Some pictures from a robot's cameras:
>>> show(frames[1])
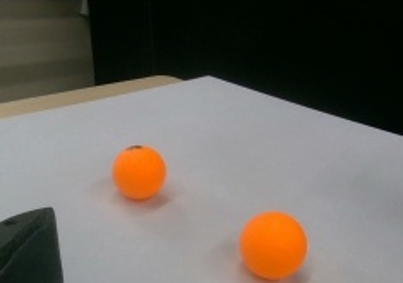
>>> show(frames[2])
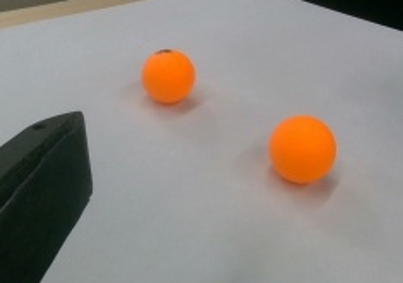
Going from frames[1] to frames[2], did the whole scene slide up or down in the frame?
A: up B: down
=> A
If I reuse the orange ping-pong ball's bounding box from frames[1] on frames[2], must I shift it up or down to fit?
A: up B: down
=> A
